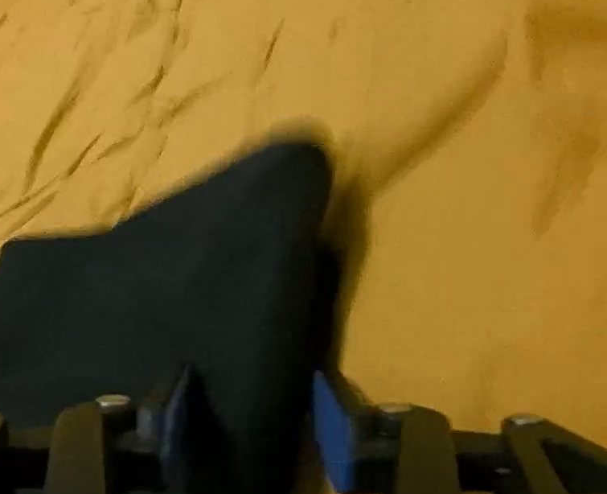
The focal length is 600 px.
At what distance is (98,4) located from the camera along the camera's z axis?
0.589 m

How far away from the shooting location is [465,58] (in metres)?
0.209

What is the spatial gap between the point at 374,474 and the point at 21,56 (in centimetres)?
73.5

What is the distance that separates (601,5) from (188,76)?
0.874ft

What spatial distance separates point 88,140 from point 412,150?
28.6 centimetres

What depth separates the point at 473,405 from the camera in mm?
139

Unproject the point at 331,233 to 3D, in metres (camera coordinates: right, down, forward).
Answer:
(0.009, -0.004, 0.198)

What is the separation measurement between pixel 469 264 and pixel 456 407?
4.3cm

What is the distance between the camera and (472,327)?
0.152m

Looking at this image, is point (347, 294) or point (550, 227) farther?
point (347, 294)

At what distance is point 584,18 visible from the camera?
0.591 ft

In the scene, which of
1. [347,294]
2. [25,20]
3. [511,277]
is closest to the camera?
[511,277]

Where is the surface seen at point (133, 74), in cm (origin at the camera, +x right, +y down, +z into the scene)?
(-12.8, -13.1, 42.9)

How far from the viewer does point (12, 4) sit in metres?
0.886

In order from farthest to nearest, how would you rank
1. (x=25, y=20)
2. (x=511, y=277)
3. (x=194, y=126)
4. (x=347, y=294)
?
(x=25, y=20), (x=194, y=126), (x=347, y=294), (x=511, y=277)

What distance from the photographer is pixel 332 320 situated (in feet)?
0.582

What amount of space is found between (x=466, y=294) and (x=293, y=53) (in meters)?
0.203

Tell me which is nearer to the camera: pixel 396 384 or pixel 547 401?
pixel 547 401

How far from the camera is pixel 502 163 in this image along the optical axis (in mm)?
176

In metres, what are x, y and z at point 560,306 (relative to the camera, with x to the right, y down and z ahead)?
(0.065, 0.015, 0.141)

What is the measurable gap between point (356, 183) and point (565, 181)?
7.6 centimetres

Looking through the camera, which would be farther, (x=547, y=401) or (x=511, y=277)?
(x=511, y=277)

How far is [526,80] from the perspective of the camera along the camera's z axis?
18.3 cm
